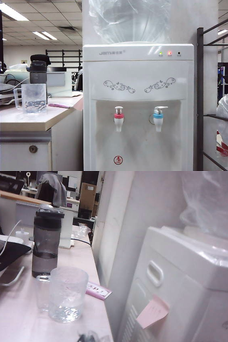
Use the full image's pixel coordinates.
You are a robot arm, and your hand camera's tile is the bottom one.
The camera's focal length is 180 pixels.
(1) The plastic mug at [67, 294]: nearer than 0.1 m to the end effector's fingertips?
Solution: No
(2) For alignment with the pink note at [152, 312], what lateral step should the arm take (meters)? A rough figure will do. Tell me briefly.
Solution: Should be 0.12 m right.
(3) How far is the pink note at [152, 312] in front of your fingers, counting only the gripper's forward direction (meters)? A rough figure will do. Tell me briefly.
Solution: Estimated 0.24 m.
